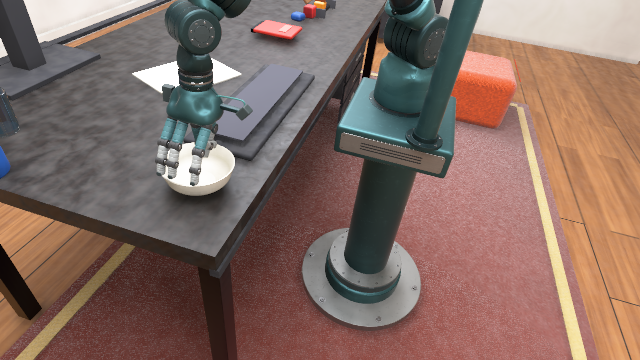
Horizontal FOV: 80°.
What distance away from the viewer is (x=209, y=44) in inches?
24.76

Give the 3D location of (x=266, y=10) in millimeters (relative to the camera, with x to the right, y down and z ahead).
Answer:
(-249, -790, 1791)

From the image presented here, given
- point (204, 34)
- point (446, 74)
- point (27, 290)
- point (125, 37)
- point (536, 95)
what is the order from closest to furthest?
point (204, 34) < point (446, 74) < point (27, 290) < point (125, 37) < point (536, 95)

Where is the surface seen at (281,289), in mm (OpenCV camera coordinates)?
(-148, 422, 1482)

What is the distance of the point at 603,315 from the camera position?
5.108 feet

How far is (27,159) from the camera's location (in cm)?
82.8

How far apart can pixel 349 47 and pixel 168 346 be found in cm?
127.0

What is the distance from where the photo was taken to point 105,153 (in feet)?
2.853

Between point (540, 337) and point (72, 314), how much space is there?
1.678m

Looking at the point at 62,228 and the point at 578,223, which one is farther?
the point at 578,223

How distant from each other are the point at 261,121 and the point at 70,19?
2947 mm

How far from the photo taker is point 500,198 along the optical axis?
2.048 meters

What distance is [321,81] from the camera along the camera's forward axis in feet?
4.158

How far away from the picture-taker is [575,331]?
1.460 meters

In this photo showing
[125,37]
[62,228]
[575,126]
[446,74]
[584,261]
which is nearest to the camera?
[446,74]

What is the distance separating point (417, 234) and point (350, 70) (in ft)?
3.207

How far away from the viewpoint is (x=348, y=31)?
1679 mm

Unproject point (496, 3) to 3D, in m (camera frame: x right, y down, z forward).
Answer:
(1.869, -1.869, 4.072)

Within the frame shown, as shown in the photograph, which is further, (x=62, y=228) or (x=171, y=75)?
(x=62, y=228)

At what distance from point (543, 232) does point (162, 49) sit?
1866 mm

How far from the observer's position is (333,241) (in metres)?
1.657

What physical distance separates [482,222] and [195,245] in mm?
1575
